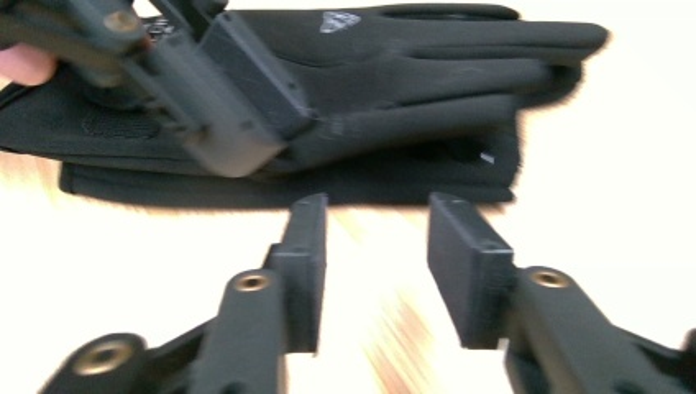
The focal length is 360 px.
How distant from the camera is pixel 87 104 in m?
0.17

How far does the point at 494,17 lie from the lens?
19.2 cm

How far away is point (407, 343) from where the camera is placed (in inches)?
4.45

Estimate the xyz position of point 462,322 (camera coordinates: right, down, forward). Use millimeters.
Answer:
(23, 26, 73)

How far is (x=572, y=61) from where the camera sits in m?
0.17

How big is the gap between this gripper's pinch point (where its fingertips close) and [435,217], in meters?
0.03

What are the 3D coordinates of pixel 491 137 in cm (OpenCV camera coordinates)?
(6.1, -2.5, 15.1)

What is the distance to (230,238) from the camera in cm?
13.7

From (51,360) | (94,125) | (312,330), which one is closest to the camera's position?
(312,330)

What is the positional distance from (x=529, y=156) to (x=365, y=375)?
0.11 metres

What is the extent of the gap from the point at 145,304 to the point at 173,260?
0.02 metres

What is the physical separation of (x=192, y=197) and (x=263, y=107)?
0.05m

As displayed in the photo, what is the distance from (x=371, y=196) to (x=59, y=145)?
0.463ft

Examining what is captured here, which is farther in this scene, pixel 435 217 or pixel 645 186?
pixel 645 186

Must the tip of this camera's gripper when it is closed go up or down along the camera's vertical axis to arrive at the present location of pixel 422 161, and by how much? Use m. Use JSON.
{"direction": "up", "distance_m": 0.021}

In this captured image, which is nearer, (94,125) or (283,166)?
(283,166)

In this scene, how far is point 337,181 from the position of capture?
0.482ft

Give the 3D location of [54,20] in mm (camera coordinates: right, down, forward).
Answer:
(-80, -48, 97)

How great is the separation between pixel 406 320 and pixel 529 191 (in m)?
0.07

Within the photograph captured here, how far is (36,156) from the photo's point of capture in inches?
6.36

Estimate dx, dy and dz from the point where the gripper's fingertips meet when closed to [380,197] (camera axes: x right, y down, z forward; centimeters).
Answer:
(0.4, -0.6, 3.0)

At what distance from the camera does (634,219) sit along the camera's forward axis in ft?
0.43

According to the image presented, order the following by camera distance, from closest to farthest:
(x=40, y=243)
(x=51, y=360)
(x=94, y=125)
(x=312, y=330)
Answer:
1. (x=312, y=330)
2. (x=51, y=360)
3. (x=40, y=243)
4. (x=94, y=125)

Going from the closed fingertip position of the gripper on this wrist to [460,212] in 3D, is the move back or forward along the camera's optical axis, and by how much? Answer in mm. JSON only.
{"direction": "back", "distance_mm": 29}

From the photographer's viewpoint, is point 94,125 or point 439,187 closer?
point 439,187

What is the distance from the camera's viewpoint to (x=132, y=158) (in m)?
0.16

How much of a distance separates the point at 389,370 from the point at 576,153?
0.378ft
